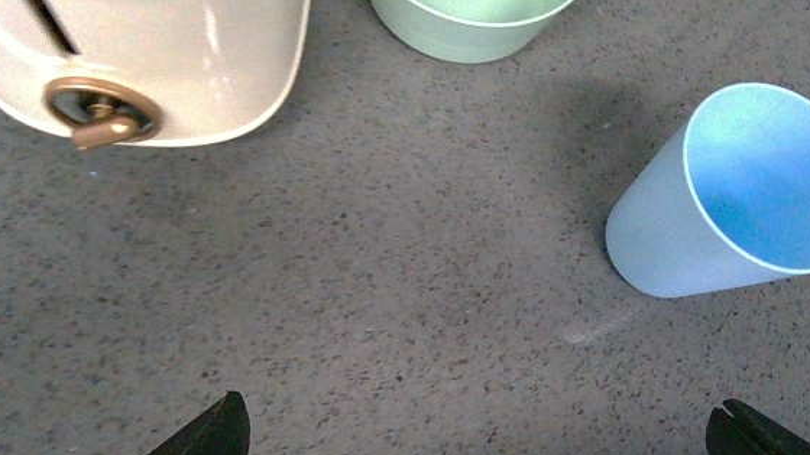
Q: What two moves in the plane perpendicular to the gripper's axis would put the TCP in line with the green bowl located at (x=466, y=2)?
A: 1.6 cm to the right, then 5.2 cm up.
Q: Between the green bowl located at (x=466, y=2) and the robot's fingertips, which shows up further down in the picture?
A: The robot's fingertips.
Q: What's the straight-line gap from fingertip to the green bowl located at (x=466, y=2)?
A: 27.5 cm.
